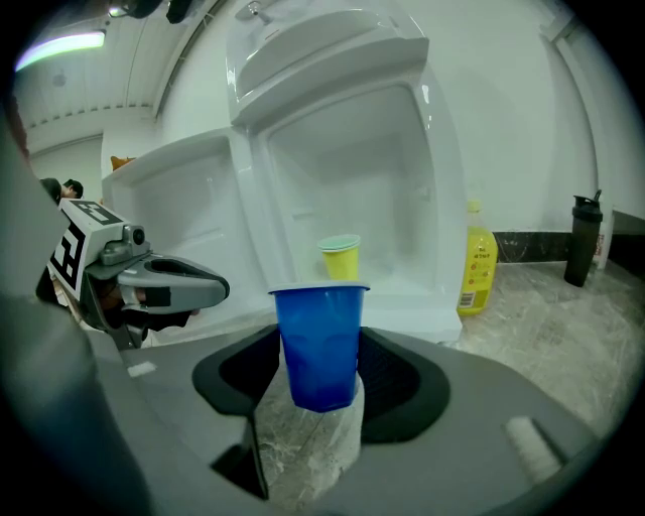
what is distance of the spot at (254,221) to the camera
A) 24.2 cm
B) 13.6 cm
A)
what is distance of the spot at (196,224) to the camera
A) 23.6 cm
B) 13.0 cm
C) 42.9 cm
A)
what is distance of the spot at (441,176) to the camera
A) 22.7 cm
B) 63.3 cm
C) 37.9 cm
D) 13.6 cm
D)
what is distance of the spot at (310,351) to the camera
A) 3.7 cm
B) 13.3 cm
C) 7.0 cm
C)
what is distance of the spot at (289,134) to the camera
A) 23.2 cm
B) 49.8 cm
A)
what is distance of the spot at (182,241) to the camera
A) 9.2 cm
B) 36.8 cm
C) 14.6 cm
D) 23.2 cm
D)
